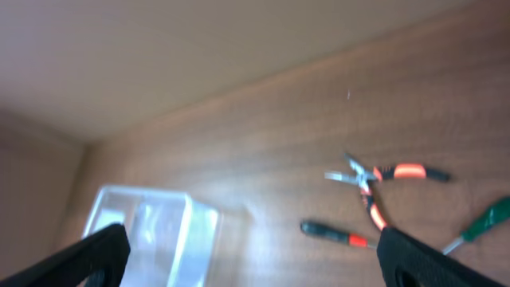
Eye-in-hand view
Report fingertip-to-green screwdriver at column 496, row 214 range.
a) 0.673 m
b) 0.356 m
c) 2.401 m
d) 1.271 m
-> b
